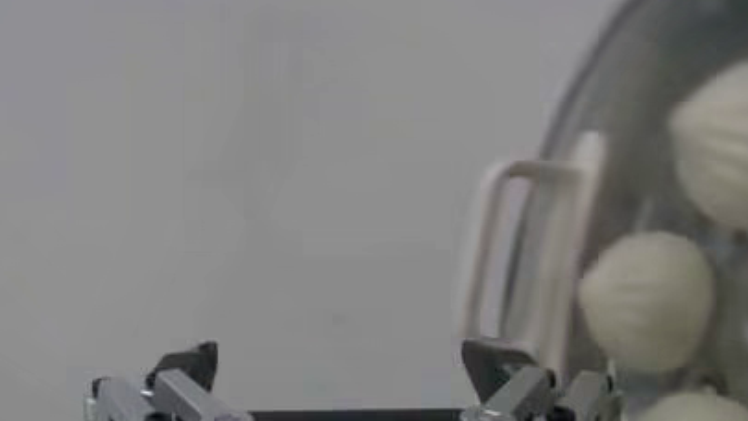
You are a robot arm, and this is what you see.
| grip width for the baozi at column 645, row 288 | 7.0 centimetres. |
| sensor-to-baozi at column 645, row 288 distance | 30.5 centimetres. |
